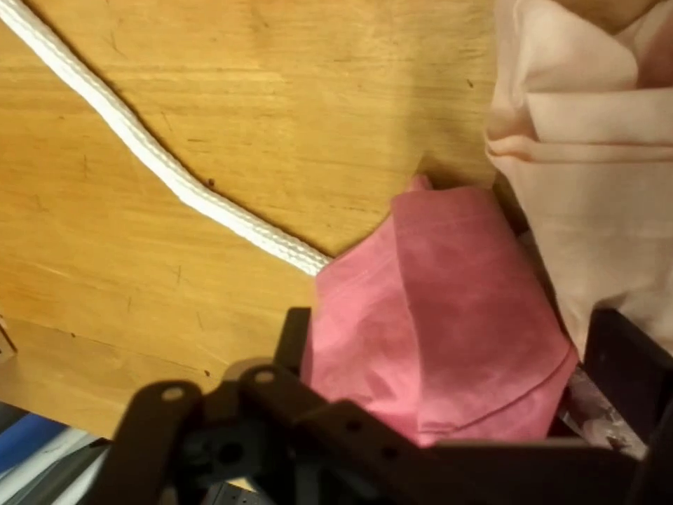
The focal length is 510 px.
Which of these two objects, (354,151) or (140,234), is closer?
(354,151)

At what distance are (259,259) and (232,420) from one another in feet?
0.648

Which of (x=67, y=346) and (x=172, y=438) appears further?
(x=67, y=346)

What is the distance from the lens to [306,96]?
0.770 ft

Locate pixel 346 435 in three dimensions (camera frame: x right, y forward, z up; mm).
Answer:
(2, 88, -31)

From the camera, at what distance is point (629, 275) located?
15.1 cm

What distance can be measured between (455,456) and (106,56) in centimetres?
26.3

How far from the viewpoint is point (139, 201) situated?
31.7 cm

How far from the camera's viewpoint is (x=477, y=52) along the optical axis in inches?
7.70

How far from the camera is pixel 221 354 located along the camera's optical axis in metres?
0.371

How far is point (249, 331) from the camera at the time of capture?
344 millimetres

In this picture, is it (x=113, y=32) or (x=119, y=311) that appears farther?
(x=119, y=311)

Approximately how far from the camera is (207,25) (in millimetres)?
235

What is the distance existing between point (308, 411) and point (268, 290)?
0.218m

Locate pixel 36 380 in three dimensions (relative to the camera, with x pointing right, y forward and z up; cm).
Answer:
(-29.5, 51.7, -12.6)

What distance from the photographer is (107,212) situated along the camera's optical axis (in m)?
0.334

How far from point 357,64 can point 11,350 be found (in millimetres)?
453

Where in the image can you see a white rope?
[201,198]

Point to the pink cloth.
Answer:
(458, 301)
